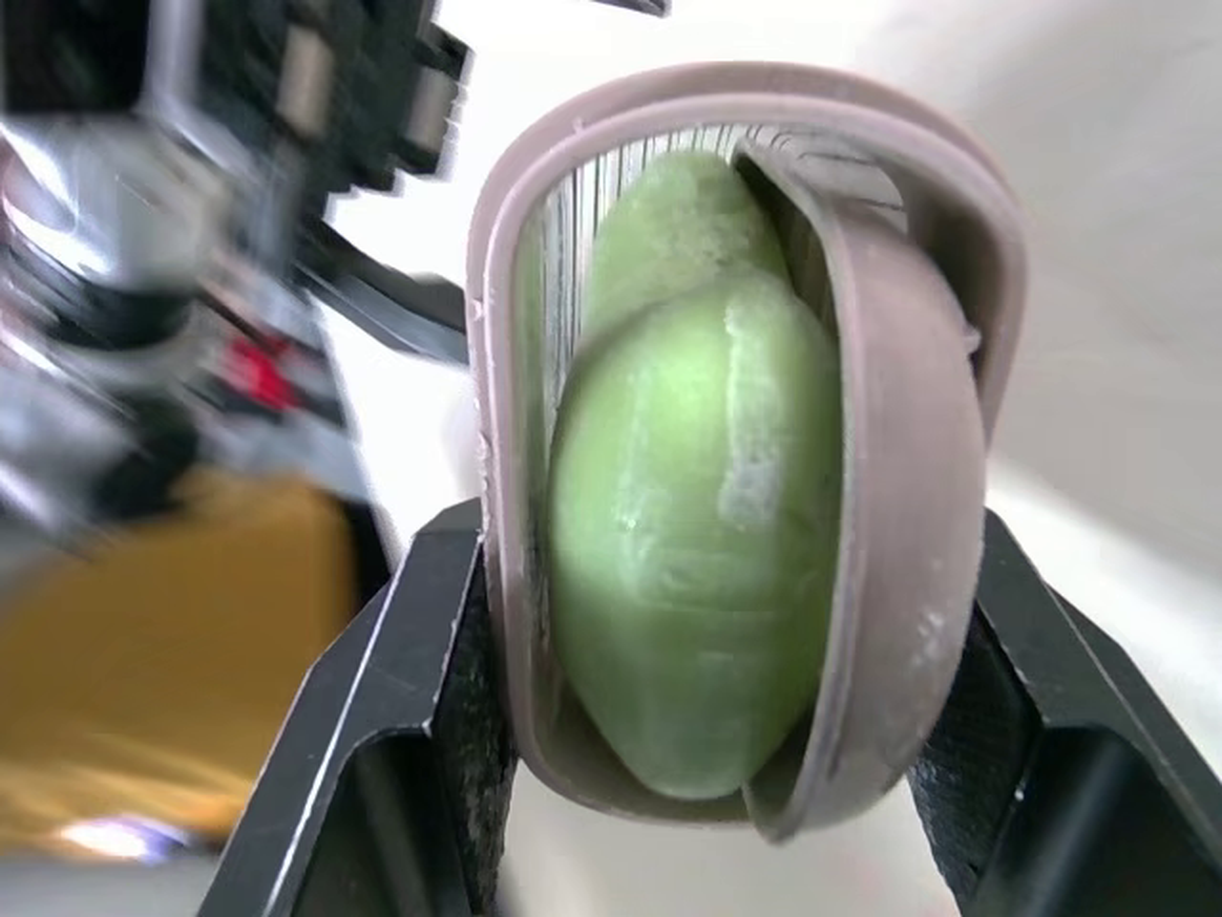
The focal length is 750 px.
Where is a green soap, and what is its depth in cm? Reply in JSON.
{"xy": [697, 516], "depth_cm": 5.7}
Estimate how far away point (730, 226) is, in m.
0.070
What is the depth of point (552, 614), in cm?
6.6
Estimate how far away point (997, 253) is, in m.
0.062
